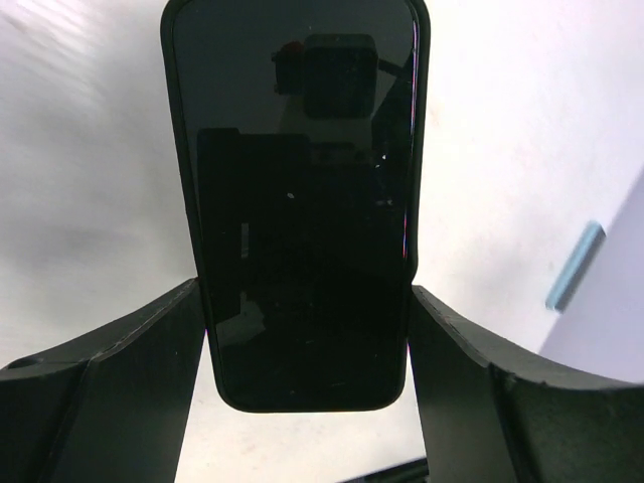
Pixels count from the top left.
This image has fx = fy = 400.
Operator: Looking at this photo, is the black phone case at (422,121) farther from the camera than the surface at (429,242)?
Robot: no
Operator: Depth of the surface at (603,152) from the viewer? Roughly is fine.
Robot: 52 centimetres
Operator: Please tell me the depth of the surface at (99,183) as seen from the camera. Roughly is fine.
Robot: 16 centimetres
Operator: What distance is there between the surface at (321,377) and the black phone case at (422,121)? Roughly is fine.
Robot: 10 centimetres
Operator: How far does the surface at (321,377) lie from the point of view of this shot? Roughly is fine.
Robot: 15 centimetres
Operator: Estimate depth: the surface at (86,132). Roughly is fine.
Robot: 15 centimetres
